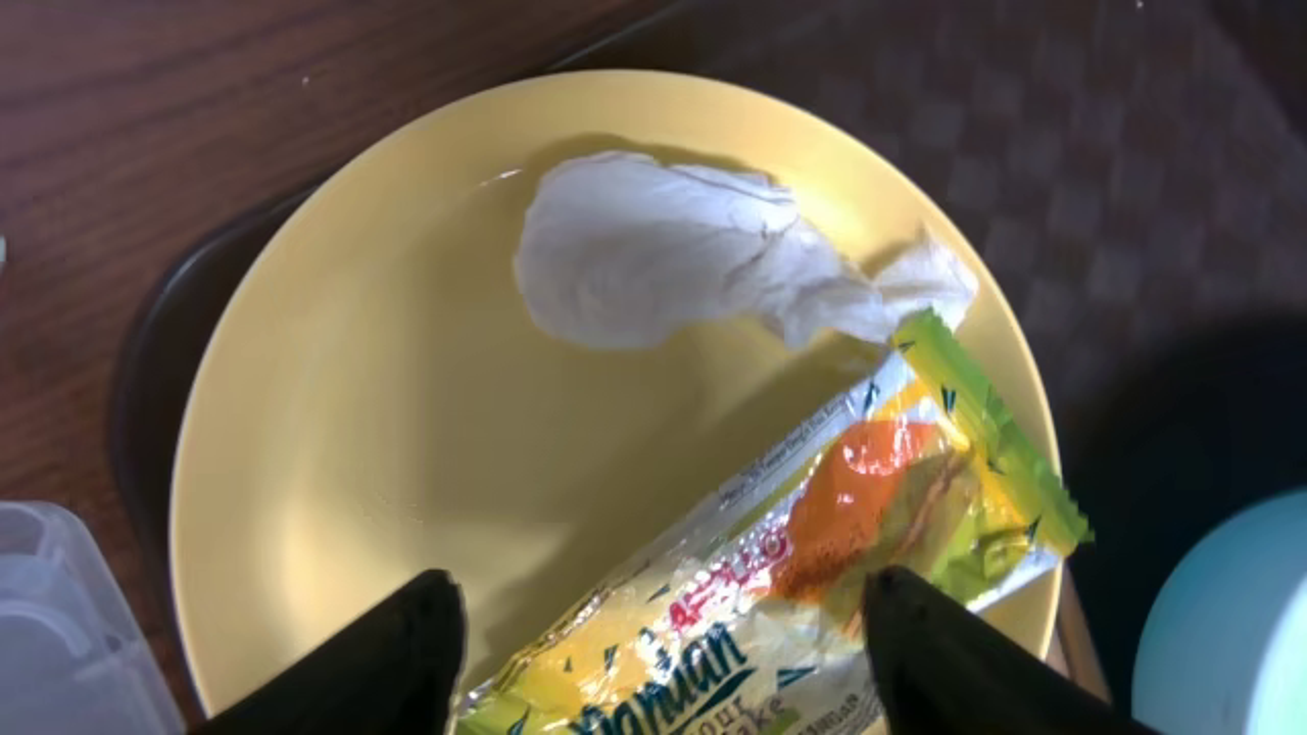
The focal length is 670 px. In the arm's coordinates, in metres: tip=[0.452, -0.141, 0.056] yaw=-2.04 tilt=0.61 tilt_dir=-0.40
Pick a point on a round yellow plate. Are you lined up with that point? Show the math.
Round yellow plate: pixel (415, 439)
Going straight down, the gripper lands at: (662, 565)
Gap right in the picture ≈ -0.060 m
Gap up in the picture ≈ 0.026 m
Picture right, in the arm's axes = (cos(yaw), sin(yaw)) = (cos(-2.04), sin(-2.04)) = (-0.452, -0.892)
Picture up, in the arm's axes = (-sin(yaw), cos(yaw)) = (0.892, -0.452)
Move = gap right * picture right + gap up * picture up = -0.060 * (-0.452, -0.892) + 0.026 * (0.892, -0.452) = (0.050, 0.042) m
Target = tip + move = (0.452, -0.141) + (0.050, 0.042) = (0.502, -0.099) m
Distance to move = sqrt(0.050^2 + 0.042^2) = 0.065 m
Lined up (within 0.02 m)? 0.065 >= 0.02, so no
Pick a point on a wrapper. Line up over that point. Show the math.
Wrapper: pixel (705, 646)
Going straight down, the gripper lands at: (662, 565)
Gap right in the picture ≈ 0.009 m
Gap up in the picture ≈ -0.015 m
Picture right, in the arm's axes = (cos(yaw), sin(yaw)) = (cos(-2.04), sin(-2.04)) = (-0.452, -0.892)
Picture up, in the arm's axes = (-sin(yaw), cos(yaw)) = (0.892, -0.452)
Move = gap right * picture right + gap up * picture up = 0.009 * (-0.452, -0.892) + (-0.015) * (0.892, -0.452) = (-0.017, -0.001) m
Target = tip + move = (0.452, -0.141) + (-0.017, -0.001) = (0.435, -0.142) m
Distance to move = sqrt((-0.017)^2 + (-0.001)^2) = 0.017 m
Lined up to begin with (within 0.02 m)? 0.017 < 0.02, so yes
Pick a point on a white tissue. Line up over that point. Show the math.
White tissue: pixel (664, 246)
Going straight down, the gripper lands at: (662, 565)
Gap right in the picture ≈ 0.000 m
Gap up in the picture ≈ 0.066 m
Picture right, in the arm's axes = (cos(yaw), sin(yaw)) = (cos(-2.04), sin(-2.04)) = (-0.452, -0.892)
Picture up, in the arm's axes = (-sin(yaw), cos(yaw)) = (0.892, -0.452)
Move = gap right * picture right + gap up * picture up = 0.000 * (-0.452, -0.892) + 0.066 * (0.892, -0.452) = (0.059, -0.030) m
Target = tip + move = (0.452, -0.141) + (0.059, -0.030) = (0.511, -0.171) m
Distance to move = sqrt(0.059^2 + (-0.030)^2) = 0.066 m
Lined up to begin with (within 0.02 m)? 0.066 >= 0.02, so no
